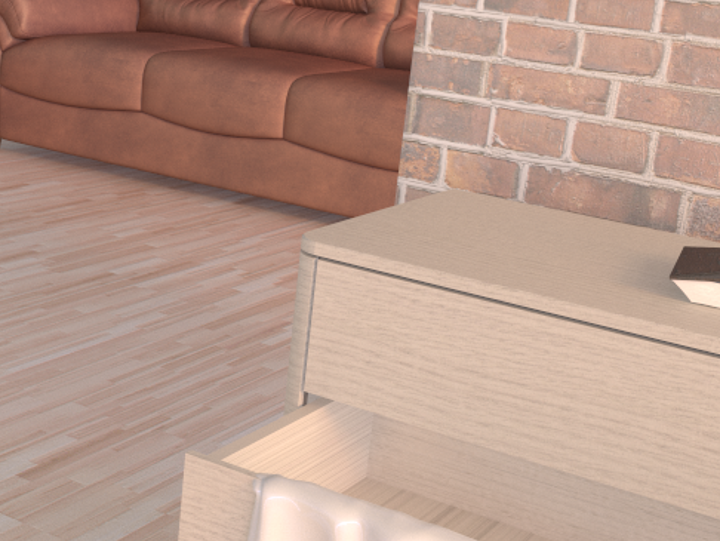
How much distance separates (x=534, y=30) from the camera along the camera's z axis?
1.66 metres

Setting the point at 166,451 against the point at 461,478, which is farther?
the point at 166,451

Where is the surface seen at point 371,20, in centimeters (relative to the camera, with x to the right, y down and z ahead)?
(4, -87, 460)

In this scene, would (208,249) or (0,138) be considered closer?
(208,249)

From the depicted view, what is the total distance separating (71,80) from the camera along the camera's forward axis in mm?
4431

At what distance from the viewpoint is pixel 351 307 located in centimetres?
132

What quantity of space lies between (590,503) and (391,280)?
1.07 feet

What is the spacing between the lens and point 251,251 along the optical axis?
3.71m

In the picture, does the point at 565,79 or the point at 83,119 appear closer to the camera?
the point at 565,79

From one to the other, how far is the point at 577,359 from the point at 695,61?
20.5 inches

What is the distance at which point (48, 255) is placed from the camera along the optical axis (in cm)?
342

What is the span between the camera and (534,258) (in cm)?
136

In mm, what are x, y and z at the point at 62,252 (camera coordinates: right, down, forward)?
(-796, -48, 3471)

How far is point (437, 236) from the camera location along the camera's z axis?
141 cm

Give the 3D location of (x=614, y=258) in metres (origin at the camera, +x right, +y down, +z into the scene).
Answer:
(0.26, -0.01, 1.40)

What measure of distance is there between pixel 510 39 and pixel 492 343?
1.82ft

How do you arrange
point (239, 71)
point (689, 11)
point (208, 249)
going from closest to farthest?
point (689, 11) → point (208, 249) → point (239, 71)

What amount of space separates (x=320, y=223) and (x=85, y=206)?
2.42 feet

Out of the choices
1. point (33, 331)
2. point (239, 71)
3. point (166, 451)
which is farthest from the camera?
point (239, 71)

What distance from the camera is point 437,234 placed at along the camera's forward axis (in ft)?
4.65

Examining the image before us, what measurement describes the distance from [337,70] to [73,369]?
78.2 inches

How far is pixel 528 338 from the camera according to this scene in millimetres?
1237

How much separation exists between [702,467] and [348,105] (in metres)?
2.87
